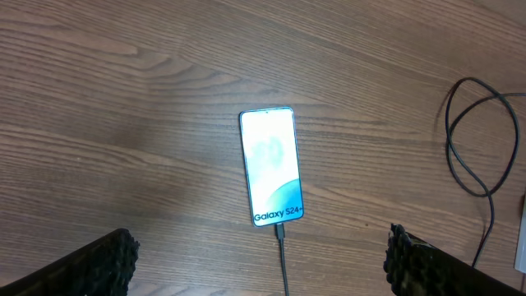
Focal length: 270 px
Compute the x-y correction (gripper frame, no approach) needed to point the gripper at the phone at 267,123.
right by 5 millimetres / down by 56 millimetres
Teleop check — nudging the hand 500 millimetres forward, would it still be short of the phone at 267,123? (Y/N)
N
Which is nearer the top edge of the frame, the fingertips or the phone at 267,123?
the phone at 267,123
